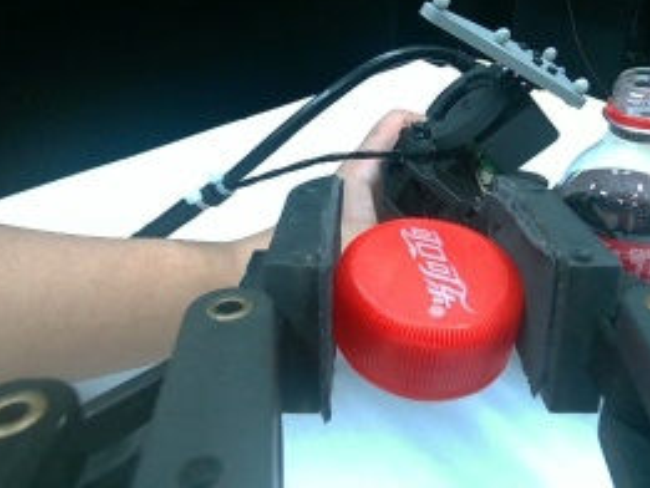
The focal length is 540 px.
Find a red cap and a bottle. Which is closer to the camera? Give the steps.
Red cap: at (429, 285), depth ~ 8.5 cm
Bottle: at (626, 187), depth ~ 23.9 cm
Depths: 8.5 < 23.9
Closer: red cap
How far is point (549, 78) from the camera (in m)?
0.210
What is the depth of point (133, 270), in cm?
22.9
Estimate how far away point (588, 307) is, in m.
0.073
